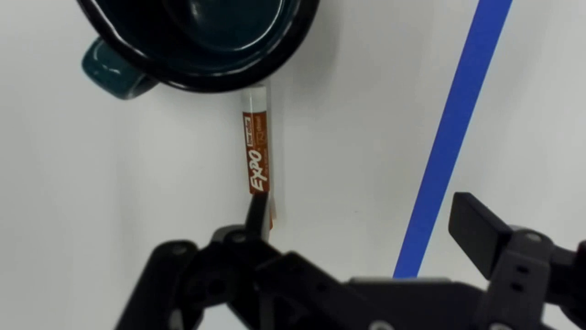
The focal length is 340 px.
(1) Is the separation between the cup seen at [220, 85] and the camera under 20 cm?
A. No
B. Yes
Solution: B
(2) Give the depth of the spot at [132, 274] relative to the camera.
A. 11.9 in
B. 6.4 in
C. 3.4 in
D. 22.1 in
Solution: A
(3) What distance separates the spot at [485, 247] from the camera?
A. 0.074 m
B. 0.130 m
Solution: B
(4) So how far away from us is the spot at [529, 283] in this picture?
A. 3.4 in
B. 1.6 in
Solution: A
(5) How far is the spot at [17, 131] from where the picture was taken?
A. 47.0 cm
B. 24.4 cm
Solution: B
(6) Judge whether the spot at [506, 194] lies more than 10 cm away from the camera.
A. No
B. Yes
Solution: B
